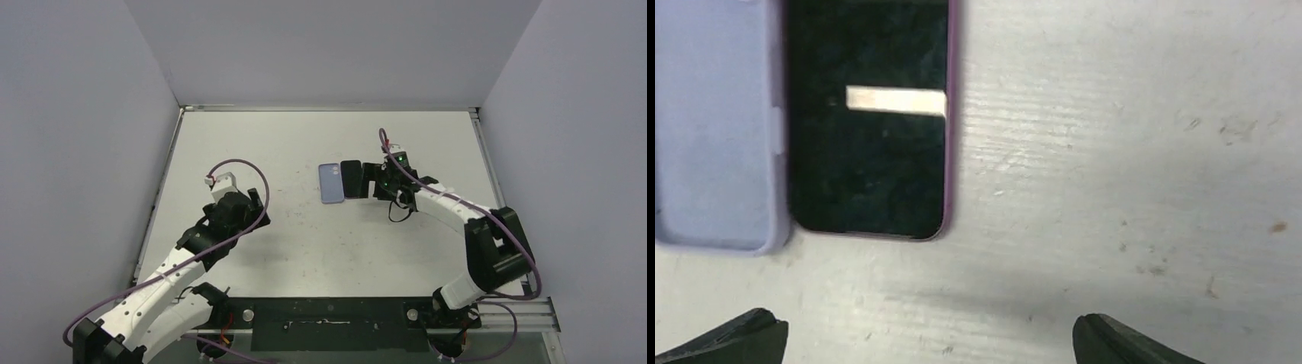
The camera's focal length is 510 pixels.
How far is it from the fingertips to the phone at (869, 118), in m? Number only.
0.091

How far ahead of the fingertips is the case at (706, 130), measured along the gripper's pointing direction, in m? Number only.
0.106

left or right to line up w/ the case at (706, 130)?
left

